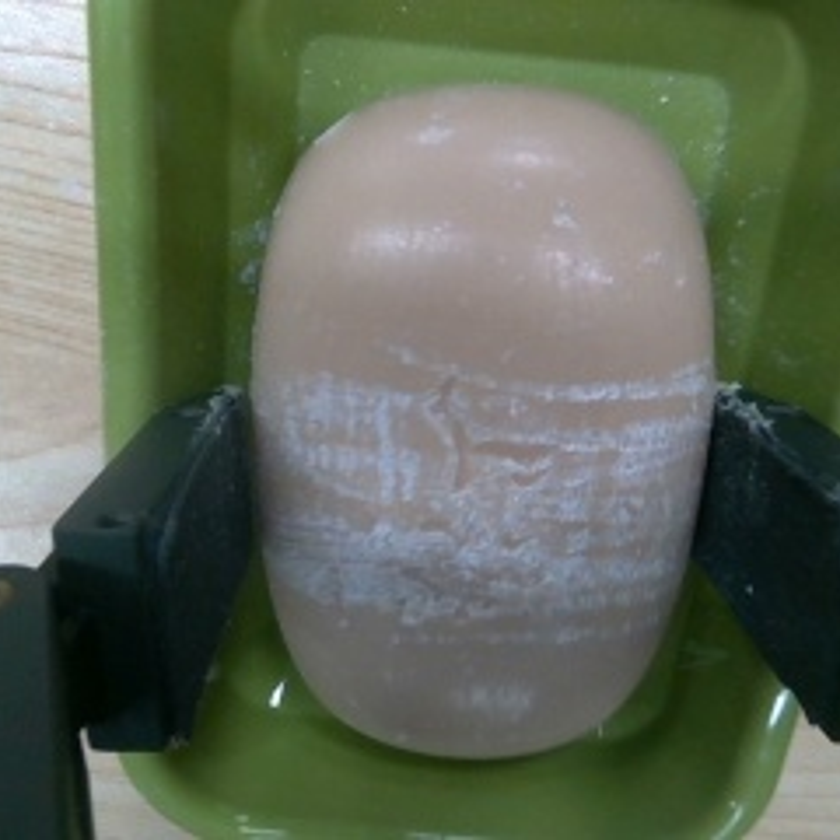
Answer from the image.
1. What gripper opening do I need for the tan oval soap bar at <484, 376> in metres? Return JSON.
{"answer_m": 0.048}
2. How long is it, the tan oval soap bar at <484, 376> in metres? Return JSON.
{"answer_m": 0.070}
